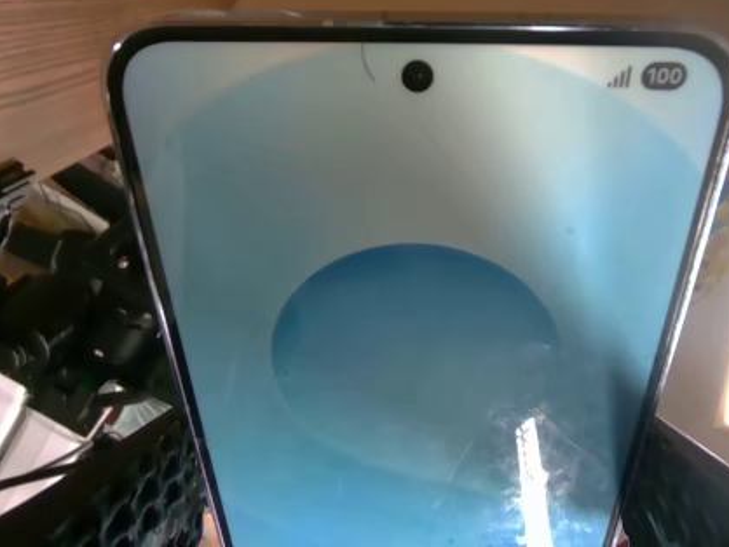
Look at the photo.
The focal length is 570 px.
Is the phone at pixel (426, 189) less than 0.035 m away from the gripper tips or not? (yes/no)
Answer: no
